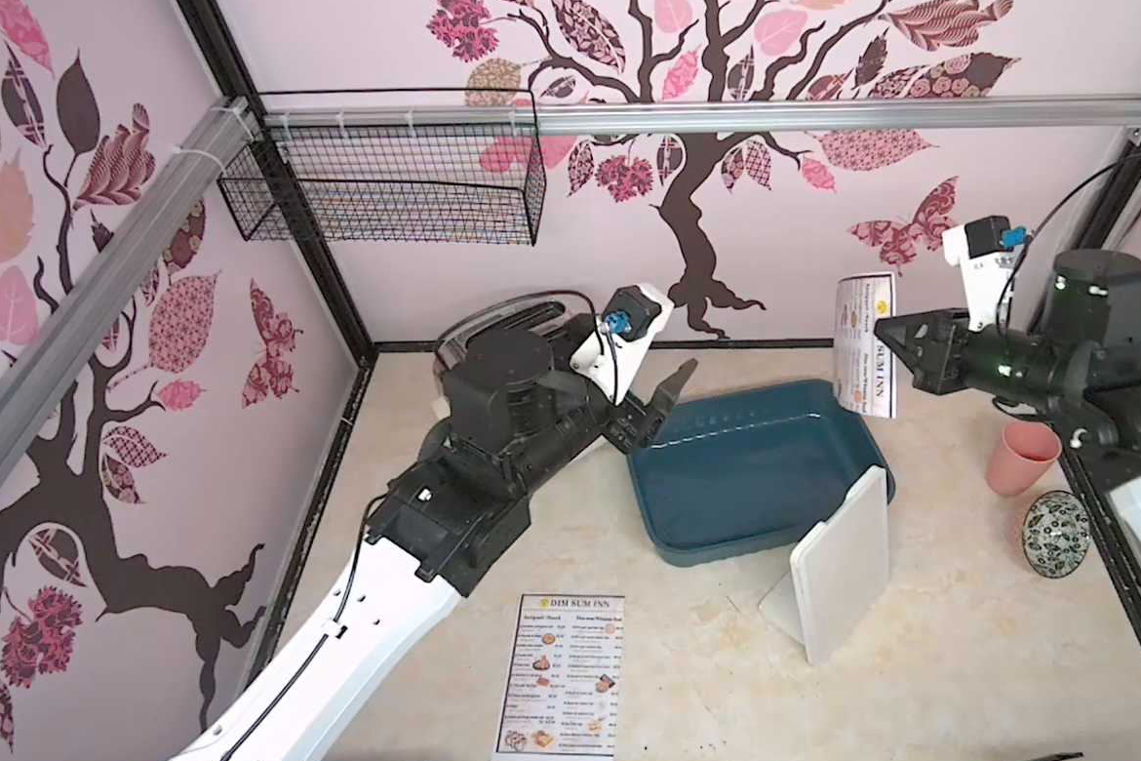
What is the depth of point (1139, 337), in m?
0.498
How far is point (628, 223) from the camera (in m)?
1.114
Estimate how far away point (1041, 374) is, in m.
0.547
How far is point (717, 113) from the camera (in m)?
0.958
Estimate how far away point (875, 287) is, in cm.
68.4
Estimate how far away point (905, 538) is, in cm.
99.7
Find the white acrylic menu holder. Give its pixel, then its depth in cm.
(846, 554), 89.1 cm
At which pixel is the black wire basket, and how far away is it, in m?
(471, 182), 0.817 m
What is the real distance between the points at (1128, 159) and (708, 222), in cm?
60.0
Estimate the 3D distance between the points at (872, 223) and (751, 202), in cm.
20.3
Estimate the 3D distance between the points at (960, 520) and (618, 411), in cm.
66.8
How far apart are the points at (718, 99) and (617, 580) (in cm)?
66.0
